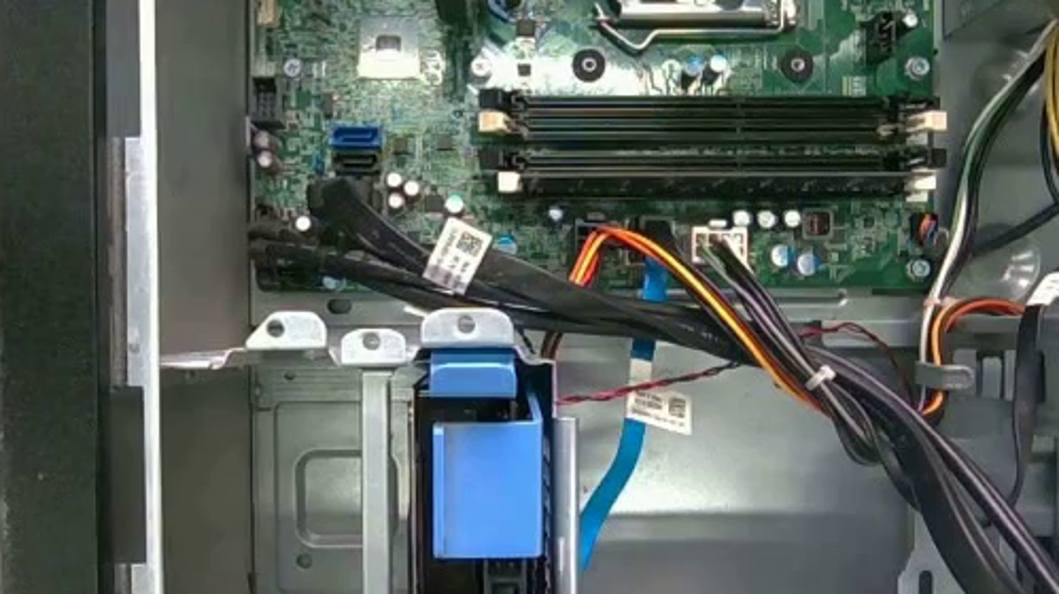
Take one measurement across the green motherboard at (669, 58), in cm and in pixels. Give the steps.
Real size: about 24.7 cm
Edges: (251, 58), (934, 58)
Size in the image = 934 - 251 = 683 px
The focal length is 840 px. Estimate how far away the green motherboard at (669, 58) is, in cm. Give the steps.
Depth = focal length * real size / size in the image = 840 * 24.7 / 683 = 30.4 cm
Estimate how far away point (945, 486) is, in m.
0.22
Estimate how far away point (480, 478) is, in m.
0.16
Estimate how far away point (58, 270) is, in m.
0.14
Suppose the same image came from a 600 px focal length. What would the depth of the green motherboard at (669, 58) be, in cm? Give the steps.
Depth = focal length * real size / size in the image = 600 * 24.7 / 683 = 21.7 cm
